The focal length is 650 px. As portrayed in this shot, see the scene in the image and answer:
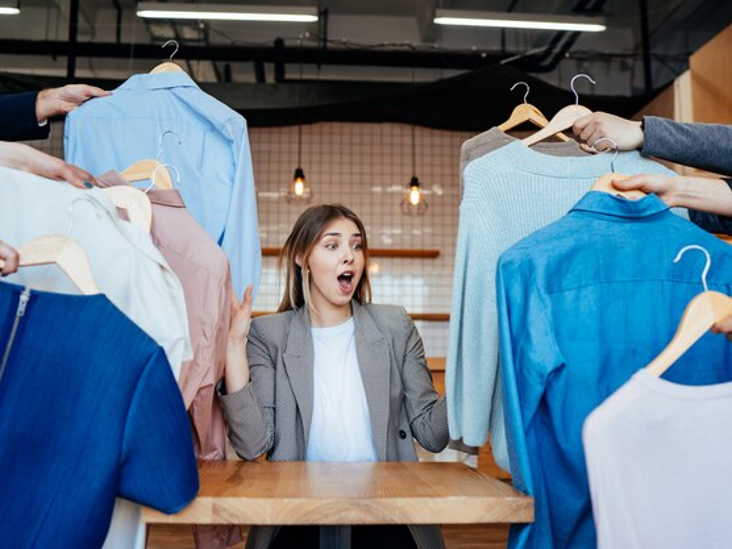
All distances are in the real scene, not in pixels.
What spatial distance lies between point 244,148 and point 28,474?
4.89 feet

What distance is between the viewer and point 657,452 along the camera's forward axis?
1162 millimetres

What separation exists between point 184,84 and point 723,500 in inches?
83.2

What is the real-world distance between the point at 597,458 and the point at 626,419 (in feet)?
0.29

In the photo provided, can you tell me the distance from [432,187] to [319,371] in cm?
571

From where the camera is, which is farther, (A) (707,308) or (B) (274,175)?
(B) (274,175)

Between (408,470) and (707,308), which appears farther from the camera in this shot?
(408,470)

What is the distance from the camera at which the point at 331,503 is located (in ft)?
4.25

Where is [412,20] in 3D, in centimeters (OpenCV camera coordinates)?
(57, -312, 800)

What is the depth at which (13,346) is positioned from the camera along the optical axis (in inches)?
47.7

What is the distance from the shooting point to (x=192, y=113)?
2.42 meters

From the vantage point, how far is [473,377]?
1.56 metres

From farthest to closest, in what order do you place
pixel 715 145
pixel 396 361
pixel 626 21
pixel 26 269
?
pixel 626 21 > pixel 396 361 > pixel 715 145 > pixel 26 269

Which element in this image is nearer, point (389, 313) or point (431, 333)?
point (389, 313)

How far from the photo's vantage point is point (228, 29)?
705 cm

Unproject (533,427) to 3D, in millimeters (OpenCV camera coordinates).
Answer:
(359, 327, 1397)

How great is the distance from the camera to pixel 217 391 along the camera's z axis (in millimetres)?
1934

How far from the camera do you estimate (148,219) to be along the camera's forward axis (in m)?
1.67

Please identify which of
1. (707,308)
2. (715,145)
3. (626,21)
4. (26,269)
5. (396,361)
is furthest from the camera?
(626,21)

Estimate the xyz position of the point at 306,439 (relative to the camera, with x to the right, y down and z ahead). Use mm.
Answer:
(-187, 514, 2035)

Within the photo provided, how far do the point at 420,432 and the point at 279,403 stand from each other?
470mm

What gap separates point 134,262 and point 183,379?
1.19 ft

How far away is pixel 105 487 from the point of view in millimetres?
1197
